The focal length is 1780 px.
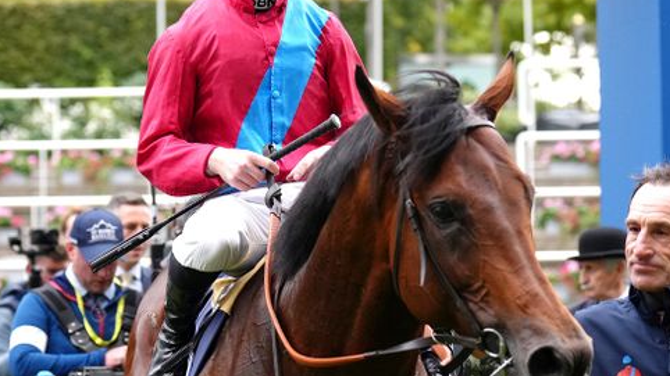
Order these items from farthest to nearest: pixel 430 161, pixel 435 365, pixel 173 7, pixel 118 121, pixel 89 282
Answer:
1. pixel 173 7
2. pixel 118 121
3. pixel 89 282
4. pixel 435 365
5. pixel 430 161

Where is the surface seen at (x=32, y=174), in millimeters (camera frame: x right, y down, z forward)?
(-3561, -164, 20890)

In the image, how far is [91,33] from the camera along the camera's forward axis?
29.5 meters

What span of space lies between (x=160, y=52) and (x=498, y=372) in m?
1.88

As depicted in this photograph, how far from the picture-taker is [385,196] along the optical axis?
439cm

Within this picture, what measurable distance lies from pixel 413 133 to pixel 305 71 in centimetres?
124

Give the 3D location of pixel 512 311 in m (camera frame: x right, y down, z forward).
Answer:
(0.39, 0.27, 3.89)

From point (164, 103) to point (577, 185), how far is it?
16043mm

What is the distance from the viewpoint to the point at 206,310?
17.2 ft

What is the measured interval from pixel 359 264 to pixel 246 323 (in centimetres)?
57

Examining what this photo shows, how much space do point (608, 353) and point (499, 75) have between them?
86cm

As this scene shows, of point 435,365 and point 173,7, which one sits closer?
point 435,365

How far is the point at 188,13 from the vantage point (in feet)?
17.9

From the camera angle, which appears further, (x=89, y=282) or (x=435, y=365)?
(x=89, y=282)

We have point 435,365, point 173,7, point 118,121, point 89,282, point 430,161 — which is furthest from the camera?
point 173,7

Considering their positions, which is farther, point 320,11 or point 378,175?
point 320,11

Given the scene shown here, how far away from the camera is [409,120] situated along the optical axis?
4.32 metres

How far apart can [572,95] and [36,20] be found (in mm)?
9038

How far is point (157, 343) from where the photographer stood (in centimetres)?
553

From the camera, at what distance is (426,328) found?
4.73 meters

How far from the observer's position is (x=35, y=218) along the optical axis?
18912mm

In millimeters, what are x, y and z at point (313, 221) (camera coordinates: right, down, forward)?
(-57, 88, 4676)

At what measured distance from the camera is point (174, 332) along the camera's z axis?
5354 millimetres
